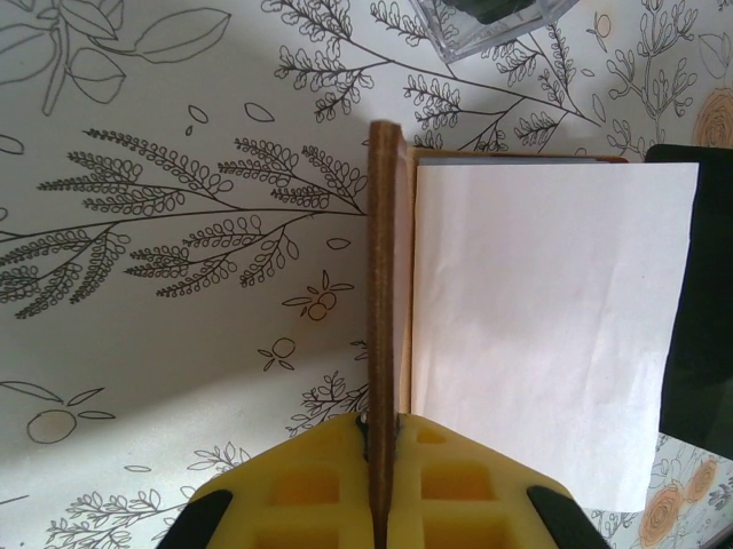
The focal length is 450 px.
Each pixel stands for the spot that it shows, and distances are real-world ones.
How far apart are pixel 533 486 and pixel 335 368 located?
7.1cm

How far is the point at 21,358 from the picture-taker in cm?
8.9

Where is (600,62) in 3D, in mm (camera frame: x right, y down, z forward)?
(78, -72, 150)

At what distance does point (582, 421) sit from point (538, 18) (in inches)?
4.63

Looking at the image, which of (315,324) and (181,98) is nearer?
(181,98)

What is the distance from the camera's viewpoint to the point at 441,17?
11.8 centimetres

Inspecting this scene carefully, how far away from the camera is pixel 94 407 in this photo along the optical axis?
9.8 centimetres

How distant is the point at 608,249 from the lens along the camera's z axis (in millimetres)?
106

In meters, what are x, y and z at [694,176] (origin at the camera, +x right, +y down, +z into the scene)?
(0.072, -0.022, 0.099)

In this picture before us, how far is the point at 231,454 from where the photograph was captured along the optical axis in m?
0.116

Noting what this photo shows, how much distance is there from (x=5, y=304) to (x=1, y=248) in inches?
0.44

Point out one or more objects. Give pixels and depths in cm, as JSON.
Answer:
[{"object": "white sheet", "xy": [538, 332], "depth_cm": 11.4}]

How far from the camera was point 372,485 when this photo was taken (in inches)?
2.41

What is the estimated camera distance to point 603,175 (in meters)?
0.103

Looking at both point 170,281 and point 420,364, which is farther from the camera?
point 420,364

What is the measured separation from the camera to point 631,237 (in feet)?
0.341

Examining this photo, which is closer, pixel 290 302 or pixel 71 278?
pixel 71 278

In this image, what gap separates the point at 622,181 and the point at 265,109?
0.084 m
